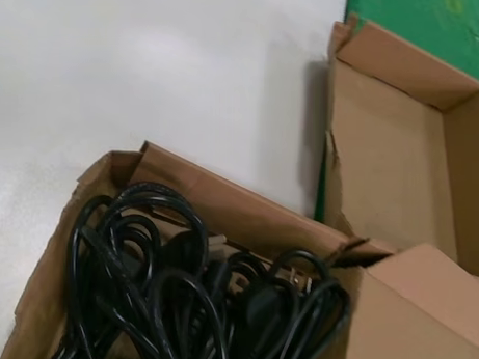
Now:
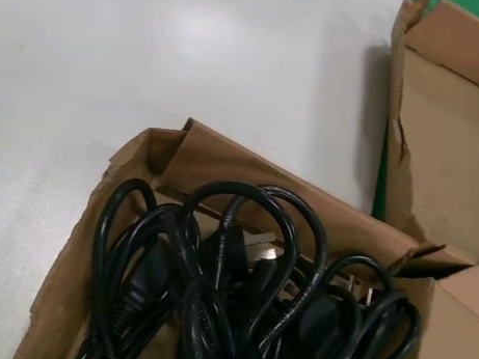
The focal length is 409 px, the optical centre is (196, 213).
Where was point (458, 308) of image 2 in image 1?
[385, 291]
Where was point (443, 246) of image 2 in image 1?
[368, 239]
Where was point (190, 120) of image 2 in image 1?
[146, 143]
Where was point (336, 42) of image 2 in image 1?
[279, 59]
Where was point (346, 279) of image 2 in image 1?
[289, 271]
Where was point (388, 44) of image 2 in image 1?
[325, 59]
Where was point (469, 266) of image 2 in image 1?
[390, 254]
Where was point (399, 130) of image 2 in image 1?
[331, 139]
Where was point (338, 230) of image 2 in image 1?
[280, 230]
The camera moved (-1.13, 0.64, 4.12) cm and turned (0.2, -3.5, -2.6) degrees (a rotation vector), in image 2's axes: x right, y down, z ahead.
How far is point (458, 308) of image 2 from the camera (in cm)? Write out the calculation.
Same point in image 1: (385, 291)
Lens distortion: small
Corrected for the turn = (385, 291) rotated by (-0.2, 3.5, 2.6) degrees = (412, 304)
Shift in x = 412 - 458 = -46 px
Pixels from centre = 412 - 196 = 216 px
Depth = (focal length · move right - pixels from centre · move ahead) / shift = (409 · (-1.13) - 216 · 4.12) / (-46) = (-462.17 - 889.92) / (-46) = -1352.09 / (-46) = 29.4 cm
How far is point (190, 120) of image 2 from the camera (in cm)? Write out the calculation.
Same point in image 1: (146, 143)
Lens distortion: small
Corrected for the turn = (146, 143) rotated by (-0.2, 3.5, 2.6) degrees = (174, 143)
Shift in y = 143 - 120 = 23 px
Pixels from centre = 143 - 213 = -70 px
Depth = (focal length · move down - pixels from centre · move ahead) / shift = (409 · 0.64 - (-70) · 4.12) / 23 = (261.76 - (-288.4)) / 23 = 550.16 / 23 = 23.9 cm
